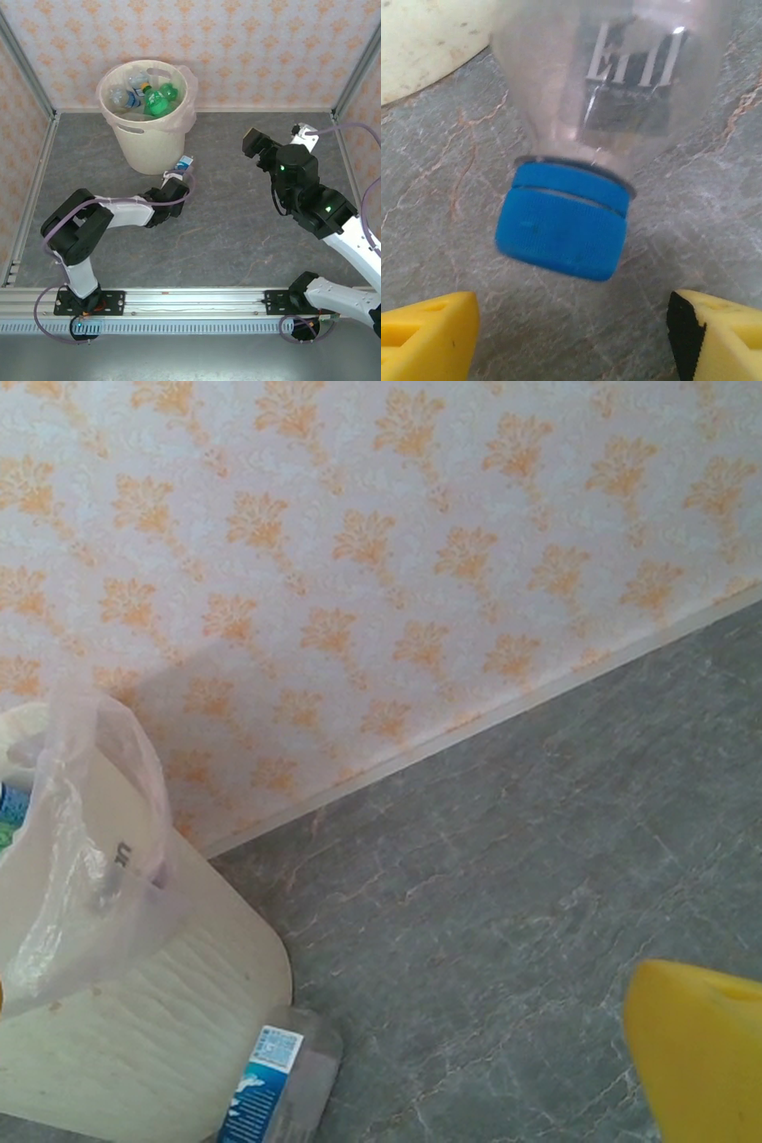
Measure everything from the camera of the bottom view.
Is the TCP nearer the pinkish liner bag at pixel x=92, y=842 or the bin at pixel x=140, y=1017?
The pinkish liner bag.
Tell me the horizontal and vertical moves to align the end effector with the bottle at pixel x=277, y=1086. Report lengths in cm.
Correction is 2.6 centimetres left and 32.5 centimetres down.
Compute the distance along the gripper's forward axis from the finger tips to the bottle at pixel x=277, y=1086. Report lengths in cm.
Still 22.0 centimetres.
